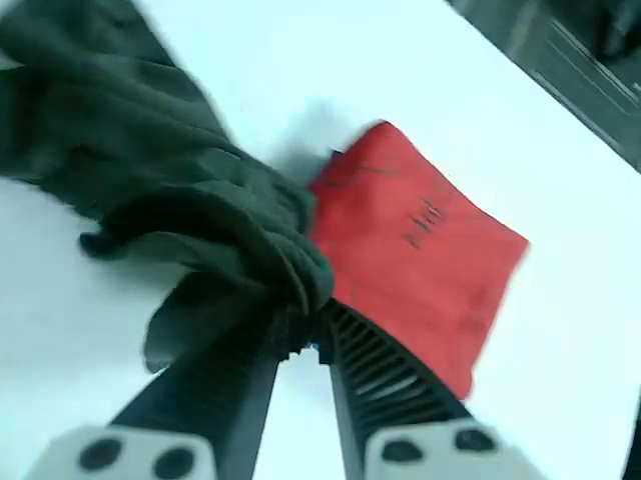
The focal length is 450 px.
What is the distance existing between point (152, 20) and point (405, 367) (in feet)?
0.992

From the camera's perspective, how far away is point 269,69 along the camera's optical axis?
0.334m

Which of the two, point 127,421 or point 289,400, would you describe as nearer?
point 127,421

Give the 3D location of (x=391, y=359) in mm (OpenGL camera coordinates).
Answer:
(14, -27, -103)

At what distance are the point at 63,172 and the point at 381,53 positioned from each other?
0.839 feet

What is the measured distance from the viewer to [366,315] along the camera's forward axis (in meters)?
0.262

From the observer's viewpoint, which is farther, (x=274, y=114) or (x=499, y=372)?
(x=499, y=372)

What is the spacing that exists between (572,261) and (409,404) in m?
0.411

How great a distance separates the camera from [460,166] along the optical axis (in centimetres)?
39.7

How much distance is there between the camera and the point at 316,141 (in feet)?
1.129

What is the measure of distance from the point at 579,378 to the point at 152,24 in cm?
46.2

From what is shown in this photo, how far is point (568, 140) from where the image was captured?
0.454 meters

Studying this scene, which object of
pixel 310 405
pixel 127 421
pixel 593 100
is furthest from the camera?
pixel 593 100

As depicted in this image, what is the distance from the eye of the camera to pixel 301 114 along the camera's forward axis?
1.119ft

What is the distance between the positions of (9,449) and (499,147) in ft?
1.396

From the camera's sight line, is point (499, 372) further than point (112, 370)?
Yes

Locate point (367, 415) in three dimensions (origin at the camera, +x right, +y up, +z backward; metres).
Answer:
(0.007, -0.034, -0.087)

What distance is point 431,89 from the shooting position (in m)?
0.392

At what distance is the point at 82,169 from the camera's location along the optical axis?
0.238m

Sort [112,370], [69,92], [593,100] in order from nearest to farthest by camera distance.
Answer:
[69,92] < [112,370] < [593,100]

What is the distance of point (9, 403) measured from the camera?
253 mm

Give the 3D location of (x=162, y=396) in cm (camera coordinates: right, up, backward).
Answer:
(-3.3, -3.1, -9.0)

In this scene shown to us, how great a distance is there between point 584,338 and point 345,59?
0.339 metres
